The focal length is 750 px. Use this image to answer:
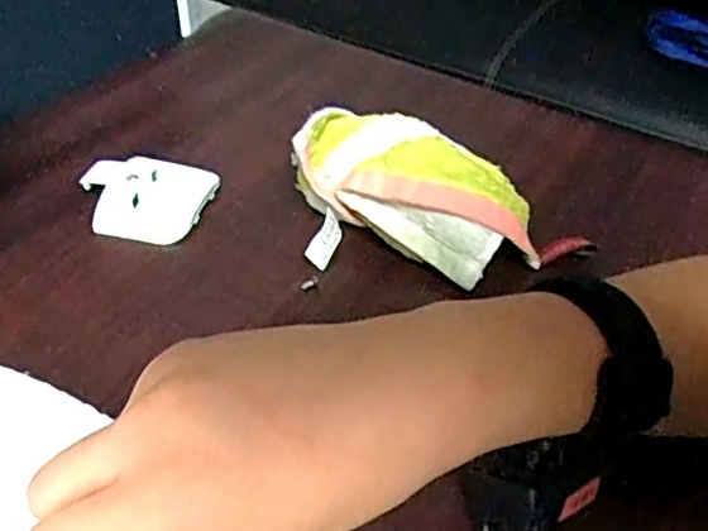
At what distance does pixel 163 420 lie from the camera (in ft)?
0.65

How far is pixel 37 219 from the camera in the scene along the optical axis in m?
0.49

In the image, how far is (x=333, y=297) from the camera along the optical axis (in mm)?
433

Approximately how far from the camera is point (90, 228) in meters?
0.47

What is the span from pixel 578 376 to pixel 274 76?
44.7 centimetres

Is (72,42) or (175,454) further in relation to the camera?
(72,42)

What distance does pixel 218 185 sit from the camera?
503 millimetres

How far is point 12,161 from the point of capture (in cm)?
51.8

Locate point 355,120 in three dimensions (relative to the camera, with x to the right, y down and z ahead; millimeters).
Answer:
(1, -92, 481)

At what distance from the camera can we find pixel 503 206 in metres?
0.43

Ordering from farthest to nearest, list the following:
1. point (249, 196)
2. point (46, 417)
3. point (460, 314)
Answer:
point (249, 196) → point (46, 417) → point (460, 314)

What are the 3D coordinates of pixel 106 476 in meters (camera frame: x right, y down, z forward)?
(-0.066, 0.056, 0.202)

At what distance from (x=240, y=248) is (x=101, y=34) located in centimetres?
26.3

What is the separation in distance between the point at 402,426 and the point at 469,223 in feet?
0.73

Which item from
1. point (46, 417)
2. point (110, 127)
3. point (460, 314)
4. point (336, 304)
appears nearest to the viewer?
point (460, 314)

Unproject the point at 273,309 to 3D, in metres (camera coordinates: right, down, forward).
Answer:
(-0.046, 0.025, 0.432)

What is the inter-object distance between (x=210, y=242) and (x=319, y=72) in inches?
8.76

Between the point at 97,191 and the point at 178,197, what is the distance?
51mm

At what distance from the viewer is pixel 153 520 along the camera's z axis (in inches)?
7.51

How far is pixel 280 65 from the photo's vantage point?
641 millimetres

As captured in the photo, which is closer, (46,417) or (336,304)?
(46,417)

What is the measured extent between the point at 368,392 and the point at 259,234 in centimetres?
27.1

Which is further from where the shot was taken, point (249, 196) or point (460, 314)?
point (249, 196)
